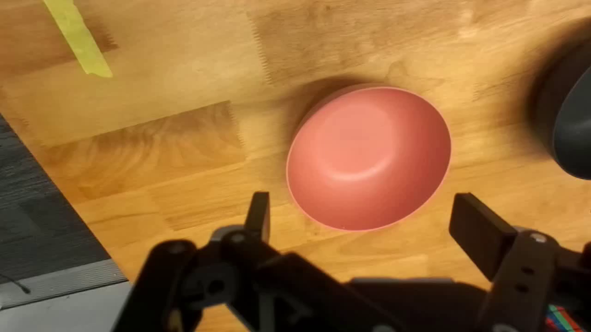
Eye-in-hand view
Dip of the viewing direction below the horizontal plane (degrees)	59°
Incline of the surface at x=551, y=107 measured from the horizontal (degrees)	76°
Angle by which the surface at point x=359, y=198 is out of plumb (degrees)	26°
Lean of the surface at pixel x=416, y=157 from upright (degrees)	29°
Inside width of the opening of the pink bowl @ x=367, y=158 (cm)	15.7 cm
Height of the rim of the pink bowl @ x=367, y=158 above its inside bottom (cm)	5.8 cm
